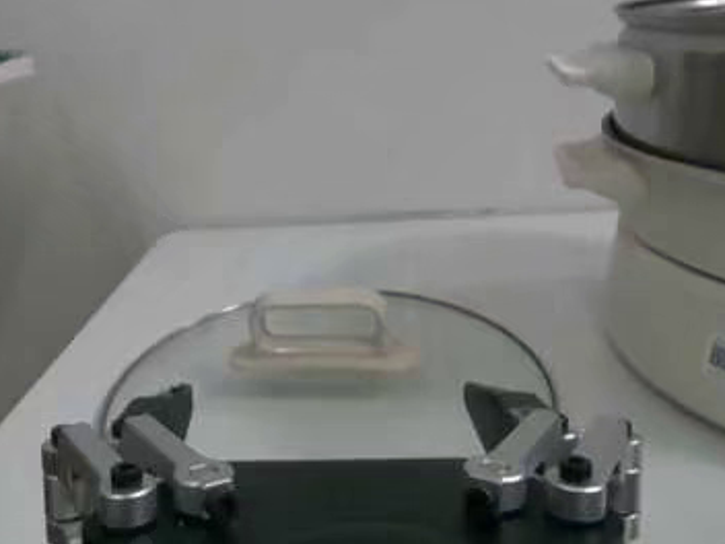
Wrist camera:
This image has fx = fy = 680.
| direct distance the spot at pixel (443,330)–the cover @ (330,367) (m) | 0.12 |
| the cover @ (330,367) distance from viewpoint (m) | 0.42 |
| the spot at pixel (38,464) distance from viewpoint (m) | 0.39 |
| which farther the spot at pixel (585,151) or the spot at pixel (443,330) | spot at pixel (443,330) |
| the spot at pixel (719,163) distance from lens (m) | 0.34 |
| the spot at pixel (392,413) camera distance (m) | 0.42 |
| distance from the spot at pixel (38,464) to the spot at pixel (719,163) (m) | 0.40 |
